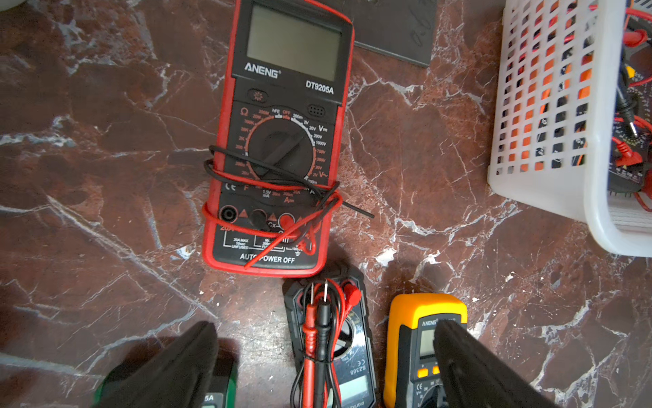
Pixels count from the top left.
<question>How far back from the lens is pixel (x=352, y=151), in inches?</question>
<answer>8.1</answer>
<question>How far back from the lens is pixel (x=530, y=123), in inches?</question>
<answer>7.5</answer>
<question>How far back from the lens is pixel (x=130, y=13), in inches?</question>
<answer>6.4</answer>
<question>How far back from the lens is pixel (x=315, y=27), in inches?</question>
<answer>6.4</answer>
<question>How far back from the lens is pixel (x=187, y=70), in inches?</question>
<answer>6.8</answer>
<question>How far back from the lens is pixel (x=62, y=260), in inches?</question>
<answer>6.2</answer>
